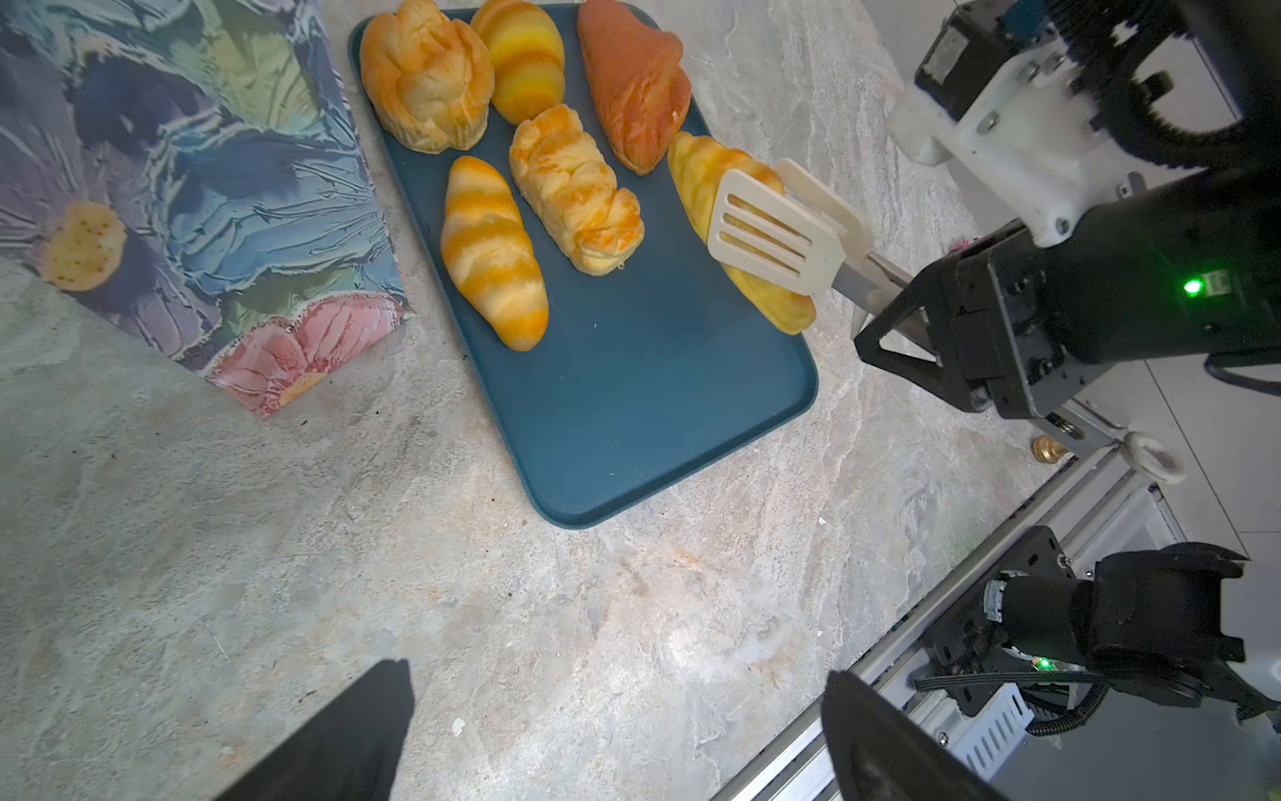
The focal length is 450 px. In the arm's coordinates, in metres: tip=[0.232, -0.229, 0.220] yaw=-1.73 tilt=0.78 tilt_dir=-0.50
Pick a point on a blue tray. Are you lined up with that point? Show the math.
Blue tray: at (624, 416)
Going straight down, the gripper lands at: (511, 598)
Offset right in the picture ≈ 0.075 m
Offset up in the picture ≈ 0.118 m
Picture right, in the arm's axes = (cos(yaw), sin(yaw)) = (cos(-1.73), sin(-1.73)) = (-0.159, -0.987)
Picture up, in the arm's axes = (-sin(yaw), cos(yaw)) = (0.987, -0.159)
Move = offset right × picture right + offset up × picture up = 0.075 × (-0.159, -0.987) + 0.118 × (0.987, -0.159) = (0.105, -0.093) m
Goal = tip + move = (0.232, -0.229) + (0.105, -0.093) = (0.337, -0.322) m
Distance to move = √(0.105² + (-0.093)²) = 0.140 m
Lined up (within 0.02 m)? 0.140 ≥ 0.02, so no
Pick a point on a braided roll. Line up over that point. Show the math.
Braided roll: at (576, 187)
Going straight down, the gripper lands at: (511, 598)
Offset right in the picture ≈ 0.024 m
Offset up in the picture ≈ 0.251 m
Picture right, in the arm's axes = (cos(yaw), sin(yaw)) = (cos(-1.73), sin(-1.73)) = (-0.159, -0.987)
Picture up, in the arm's axes = (-sin(yaw), cos(yaw)) = (0.987, -0.159)
Move = offset right × picture right + offset up × picture up = 0.024 × (-0.159, -0.987) + 0.251 × (0.987, -0.159) = (0.244, -0.064) m
Goal = tip + move = (0.232, -0.229) + (0.244, -0.064) = (0.476, -0.293) m
Distance to move = √(0.244² + (-0.064)²) = 0.252 m
Already lined up (within 0.02 m)? 0.252 ≥ 0.02, so no
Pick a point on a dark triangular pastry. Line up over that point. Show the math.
Dark triangular pastry: at (634, 84)
Going straight down, the gripper lands at: (511, 598)
Offset right in the picture ≈ 0.070 m
Offset up in the picture ≈ 0.356 m
Picture right, in the arm's axes = (cos(yaw), sin(yaw)) = (cos(-1.73), sin(-1.73)) = (-0.159, -0.987)
Picture up, in the arm's axes = (-sin(yaw), cos(yaw)) = (0.987, -0.159)
Move = offset right × picture right + offset up × picture up = 0.070 × (-0.159, -0.987) + 0.356 × (0.987, -0.159) = (0.340, -0.126) m
Goal = tip + move = (0.232, -0.229) + (0.340, -0.126) = (0.572, -0.355) m
Distance to move = √(0.340² + (-0.126)²) = 0.363 m
Already lined up (within 0.02 m)? 0.363 ≥ 0.02, so no
